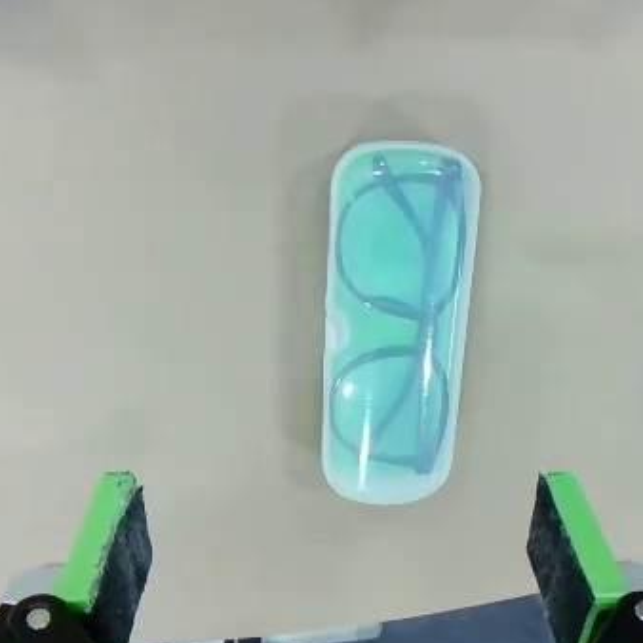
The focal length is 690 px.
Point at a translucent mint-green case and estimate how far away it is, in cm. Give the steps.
Pixel: (402, 198)
Edge pixels: (328, 319), (465, 326)
Span in pixels = sqrt((465 - 328)**2 + (326 - 319)**2) = 137 px
Physical span ~ 5.7 cm
Distance from the camera = focal length * physical span / span in pixels = 690 * 5.7 / 137 = 28.7 cm
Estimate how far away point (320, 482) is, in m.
0.334
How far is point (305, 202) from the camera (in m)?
0.286
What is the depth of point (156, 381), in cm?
30.2
